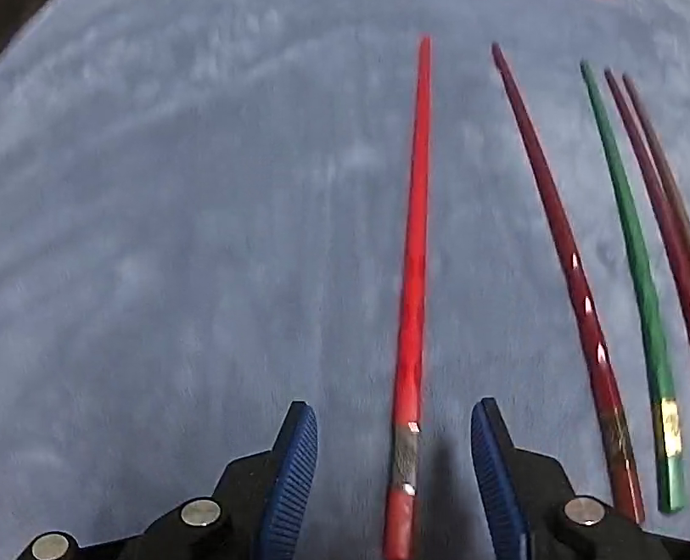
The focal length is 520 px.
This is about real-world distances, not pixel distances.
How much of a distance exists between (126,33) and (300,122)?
0.127 meters

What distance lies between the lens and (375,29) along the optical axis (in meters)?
0.257

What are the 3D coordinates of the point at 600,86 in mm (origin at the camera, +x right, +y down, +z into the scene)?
(142, -110, 254)

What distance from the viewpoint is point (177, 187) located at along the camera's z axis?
19.1 cm

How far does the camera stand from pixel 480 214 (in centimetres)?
19.5

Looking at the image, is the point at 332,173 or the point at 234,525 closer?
the point at 234,525

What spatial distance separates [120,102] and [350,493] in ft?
0.628

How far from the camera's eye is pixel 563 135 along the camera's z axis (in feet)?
0.739

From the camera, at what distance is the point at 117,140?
202mm

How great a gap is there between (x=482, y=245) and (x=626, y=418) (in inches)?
3.22

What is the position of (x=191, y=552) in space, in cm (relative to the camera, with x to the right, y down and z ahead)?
(-2.4, 4.1, 6.9)

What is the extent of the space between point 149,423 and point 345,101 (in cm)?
15.6

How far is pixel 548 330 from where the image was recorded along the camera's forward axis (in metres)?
0.170

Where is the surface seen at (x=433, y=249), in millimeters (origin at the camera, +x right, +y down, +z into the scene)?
(31, -11, 184)

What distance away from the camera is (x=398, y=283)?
17.6 cm

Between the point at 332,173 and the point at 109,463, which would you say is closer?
the point at 109,463

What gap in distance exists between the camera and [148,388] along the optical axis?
0.494 feet

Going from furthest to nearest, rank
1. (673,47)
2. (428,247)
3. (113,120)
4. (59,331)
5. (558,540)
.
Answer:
1. (673,47)
2. (113,120)
3. (428,247)
4. (59,331)
5. (558,540)

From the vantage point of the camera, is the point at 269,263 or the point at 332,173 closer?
the point at 269,263

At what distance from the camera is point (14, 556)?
0.118 m

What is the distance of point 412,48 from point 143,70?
0.448 feet

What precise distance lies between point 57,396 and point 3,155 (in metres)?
0.122

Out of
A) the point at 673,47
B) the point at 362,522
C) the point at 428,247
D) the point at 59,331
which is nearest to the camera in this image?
the point at 362,522
